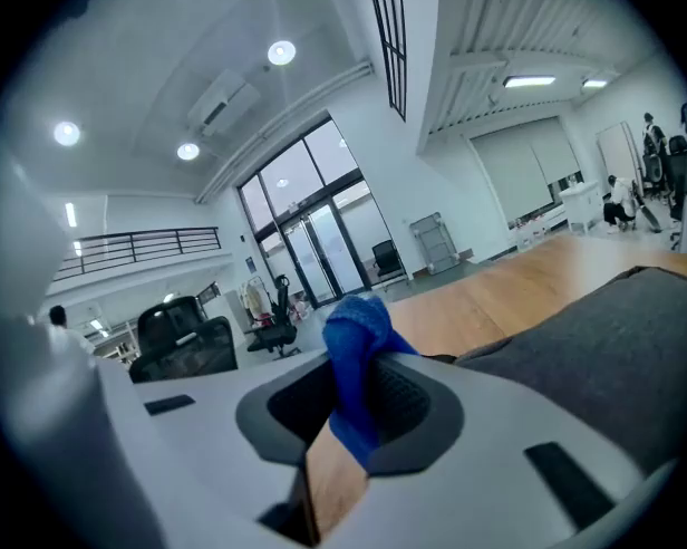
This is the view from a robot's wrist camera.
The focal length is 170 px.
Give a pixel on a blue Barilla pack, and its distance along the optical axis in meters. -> No blue Barilla pack in view, so I can't say.
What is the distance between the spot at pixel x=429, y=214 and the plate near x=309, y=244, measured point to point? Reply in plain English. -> No plate in view, so I can't say.
